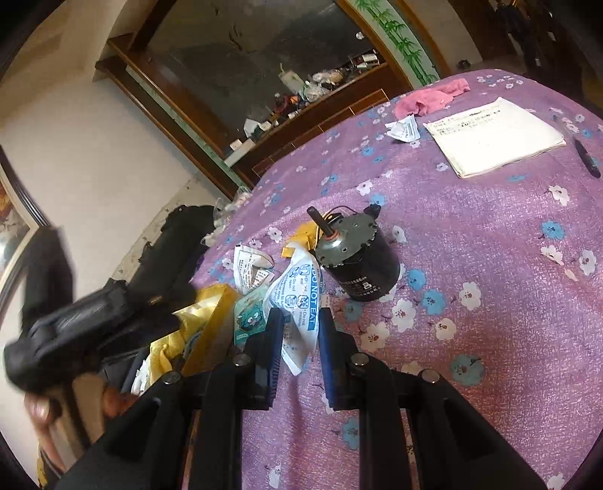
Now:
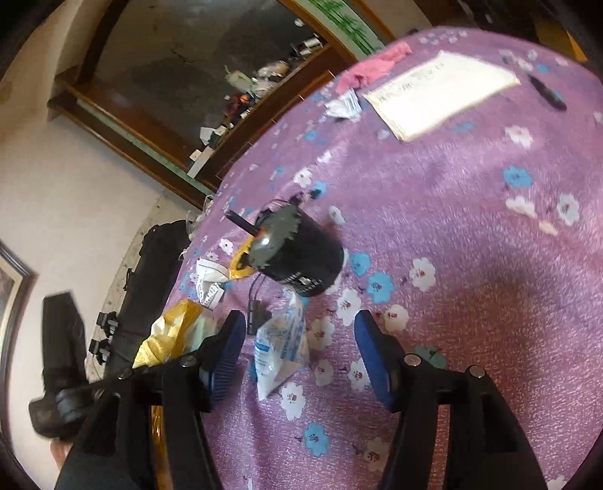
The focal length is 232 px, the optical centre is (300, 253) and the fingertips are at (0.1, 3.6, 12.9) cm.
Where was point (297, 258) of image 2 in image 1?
[365, 264]
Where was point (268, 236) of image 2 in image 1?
[340, 238]
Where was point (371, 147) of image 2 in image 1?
[431, 176]
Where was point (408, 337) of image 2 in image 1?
[454, 346]
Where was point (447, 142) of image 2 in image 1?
[502, 188]
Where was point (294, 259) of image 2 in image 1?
[366, 264]
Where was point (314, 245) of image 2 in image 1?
[382, 255]
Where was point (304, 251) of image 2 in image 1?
[371, 259]
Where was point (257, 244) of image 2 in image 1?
[328, 243]
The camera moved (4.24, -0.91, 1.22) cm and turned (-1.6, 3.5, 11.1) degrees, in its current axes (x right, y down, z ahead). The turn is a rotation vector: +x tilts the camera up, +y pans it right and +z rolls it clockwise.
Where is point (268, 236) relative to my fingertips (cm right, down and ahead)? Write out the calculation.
Match in image 1: (340, 238)
Lens distortion: small
With the camera's turn undone = (340, 238) rotated by (1.6, -3.5, -11.1) degrees = (321, 226)
Disparity in x = 321 − 268 = 53 px
Pixels from centre = 321 − 300 = 21 px
Depth = (focal length × move right − pixels from centre × move ahead) / disparity = (232 × 4.24 − 21 × 1.22) / 53 = (983.68 − 25.62) / 53 = 958.06 / 53 = 18.1 cm
Right of the camera = (x − centre x) × depth / focal length = (268 − 300) × 18.1 / 232 = -2.5 cm
Down from the camera = (y − centre y) × depth / focal length = (236 − 253) × 18.1 / 232 = -1.3 cm
From the fingertips = (right, down, depth) − fingertips = (-2.5, -1.3, 18.1) − (0.1, 3.6, 12.9) = (-2.6, -4.9, 5.2) cm
Between the fingers? no
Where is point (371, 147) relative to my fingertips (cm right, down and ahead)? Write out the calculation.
Match in image 1: (431, 176)
Lens distortion: too large to triangulate
Estimated depth ≈ 21.4 cm
Right of the camera ≈ 7.4 cm
Down from the camera ≈ -10.9 cm
From the fingertips = (right, down, depth) − fingertips = (7.4, -10.9, 21.4) − (0.1, 3.6, 12.9) = (7.3, -14.5, 8.5) cm
Between the fingers? no
